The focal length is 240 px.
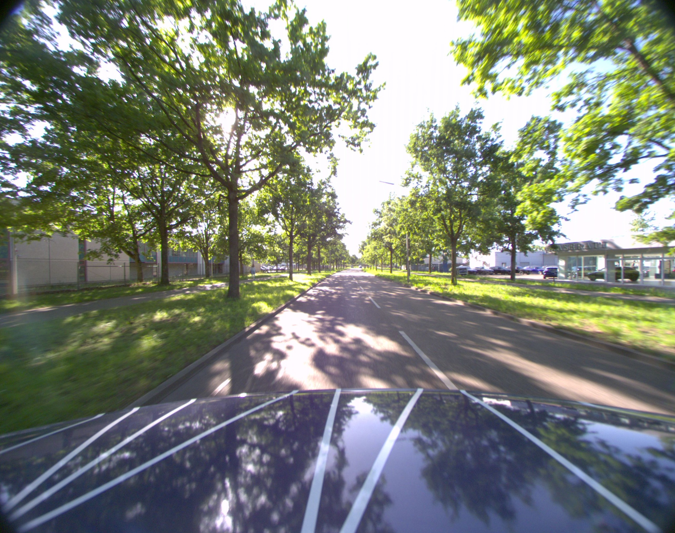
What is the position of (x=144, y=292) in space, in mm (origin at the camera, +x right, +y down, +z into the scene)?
(-10815, 1472, 13615)

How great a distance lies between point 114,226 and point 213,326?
61.5 feet

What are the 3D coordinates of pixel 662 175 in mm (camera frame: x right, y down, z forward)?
(8815, -2453, 6519)

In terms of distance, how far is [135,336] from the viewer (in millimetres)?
5721

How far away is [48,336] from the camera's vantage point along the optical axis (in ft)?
17.9

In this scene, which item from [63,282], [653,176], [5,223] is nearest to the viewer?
[653,176]

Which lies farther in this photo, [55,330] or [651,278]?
[651,278]

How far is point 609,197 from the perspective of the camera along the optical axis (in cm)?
605

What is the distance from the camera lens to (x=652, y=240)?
37.5 feet

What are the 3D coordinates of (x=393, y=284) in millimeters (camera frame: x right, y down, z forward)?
(4891, 1610, 21223)

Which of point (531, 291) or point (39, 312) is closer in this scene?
point (39, 312)

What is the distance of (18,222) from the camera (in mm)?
11833

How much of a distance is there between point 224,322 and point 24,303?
33.2 ft

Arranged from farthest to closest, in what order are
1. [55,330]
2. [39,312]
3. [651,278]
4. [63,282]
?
[651,278] → [63,282] → [39,312] → [55,330]

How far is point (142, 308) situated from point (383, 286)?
577 inches

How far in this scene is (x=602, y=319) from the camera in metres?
6.69

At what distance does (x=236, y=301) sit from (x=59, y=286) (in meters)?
27.1

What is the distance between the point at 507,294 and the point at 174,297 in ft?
55.1

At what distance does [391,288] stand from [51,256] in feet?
107

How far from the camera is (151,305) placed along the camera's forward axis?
374 inches

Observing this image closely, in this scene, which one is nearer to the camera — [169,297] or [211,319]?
[211,319]

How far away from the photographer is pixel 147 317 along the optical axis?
25.0ft

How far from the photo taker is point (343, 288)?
59.5 feet
